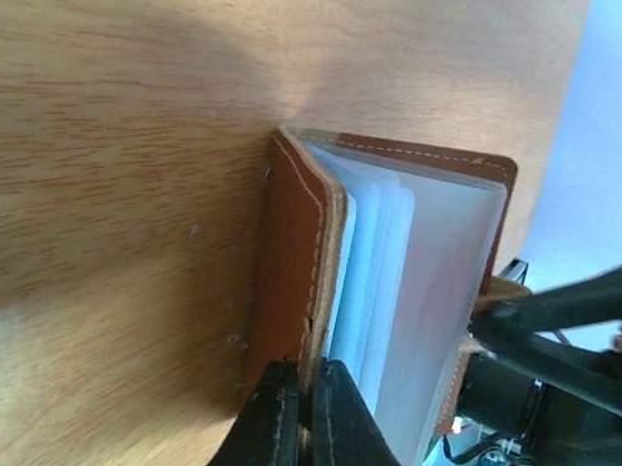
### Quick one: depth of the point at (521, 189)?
About 53.1 centimeters.

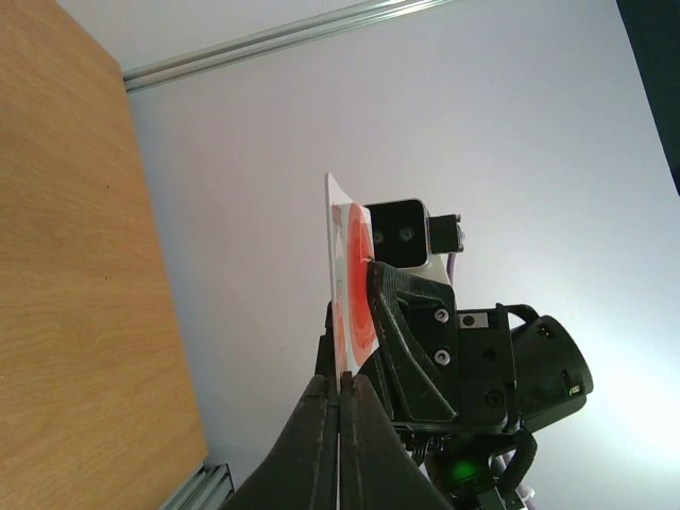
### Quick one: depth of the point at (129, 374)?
About 51.2 centimeters.

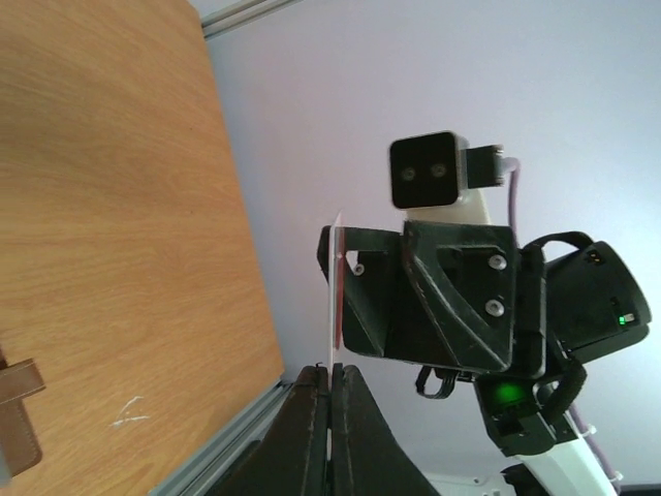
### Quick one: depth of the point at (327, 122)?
About 75.0 centimeters.

